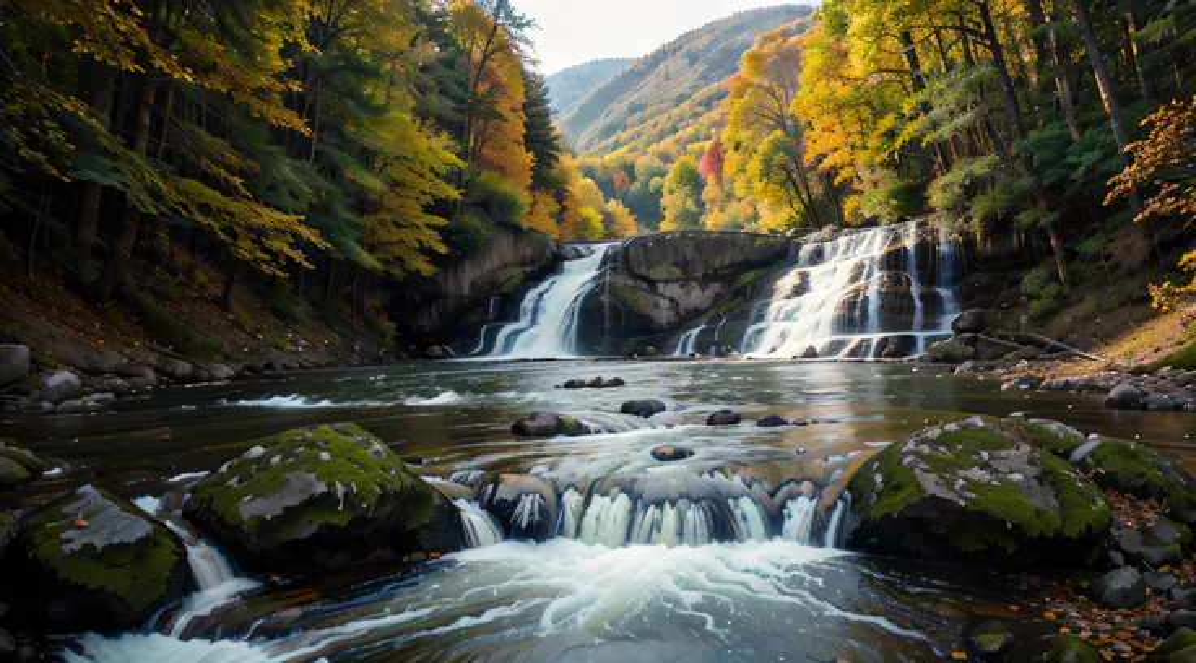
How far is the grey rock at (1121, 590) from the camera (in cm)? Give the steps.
Endpoints: (1089, 587), (1146, 587)
Actual span ≈ 35.3 cm
Apparent span = 1146 - 1089 = 57 px
Focal length ≈ 570 px
Distance = focal length · actual span / apparent span = 570 · 35.3 / 57 = 353.0 cm
